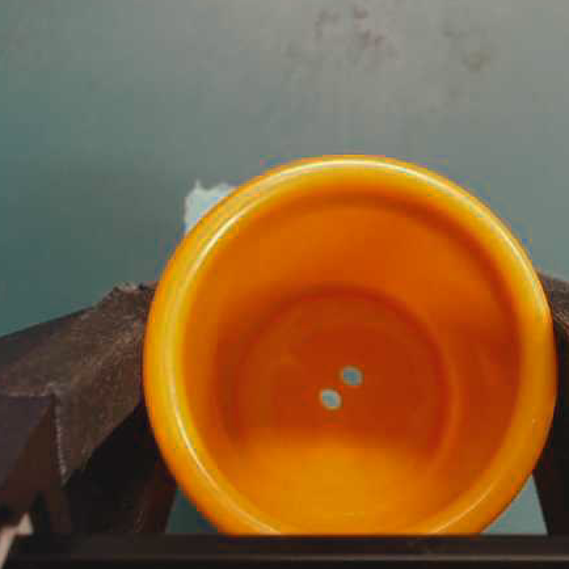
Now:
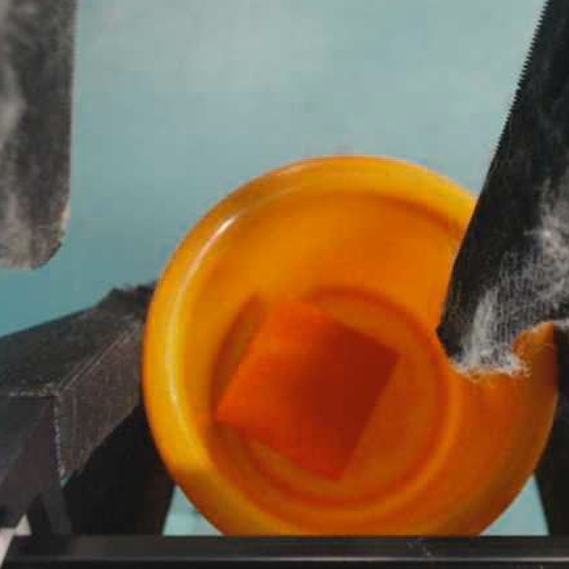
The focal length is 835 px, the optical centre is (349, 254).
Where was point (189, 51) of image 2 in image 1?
out of view
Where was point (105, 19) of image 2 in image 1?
out of view
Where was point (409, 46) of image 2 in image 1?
out of view
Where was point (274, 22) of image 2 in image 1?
out of view
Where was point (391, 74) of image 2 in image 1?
out of view
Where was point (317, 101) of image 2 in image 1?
out of view
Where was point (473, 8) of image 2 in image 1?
out of view
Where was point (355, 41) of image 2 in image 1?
out of view
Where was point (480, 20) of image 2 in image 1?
out of view
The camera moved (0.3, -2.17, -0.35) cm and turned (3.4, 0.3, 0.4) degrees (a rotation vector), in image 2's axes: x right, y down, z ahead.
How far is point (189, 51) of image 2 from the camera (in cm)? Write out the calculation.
Same point in image 1: out of view, so can't triangulate
Depth: about 23.7 cm
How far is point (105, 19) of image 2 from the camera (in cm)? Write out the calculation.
Same point in image 1: out of view, so can't triangulate
Depth: about 23.8 cm
